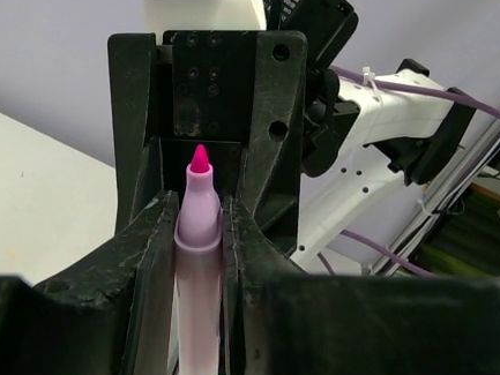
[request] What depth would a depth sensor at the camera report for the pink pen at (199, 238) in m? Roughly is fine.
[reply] 0.13 meters
